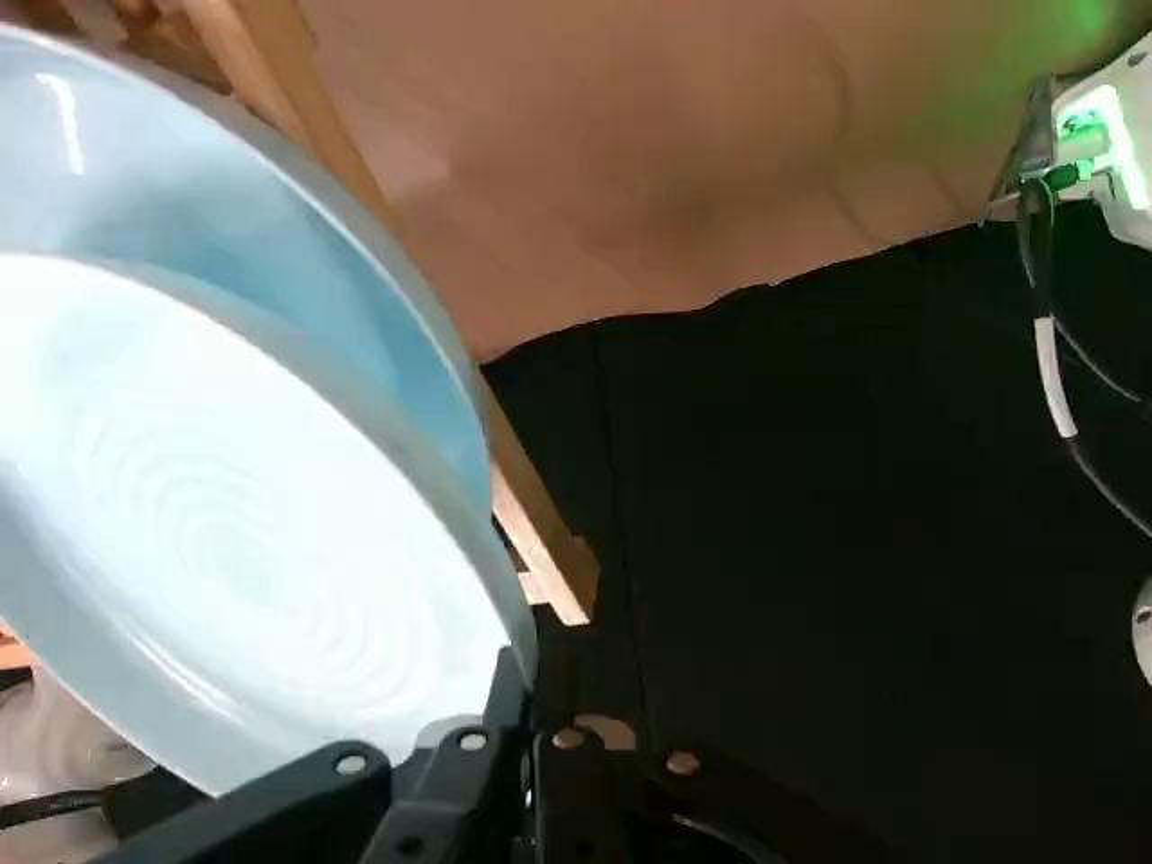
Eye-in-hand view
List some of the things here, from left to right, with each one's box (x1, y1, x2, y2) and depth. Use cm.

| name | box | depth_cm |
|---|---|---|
| wooden dish rack | [0, 0, 598, 668] | 14.0 |
| light blue plate | [0, 25, 490, 502] | 14.2 |

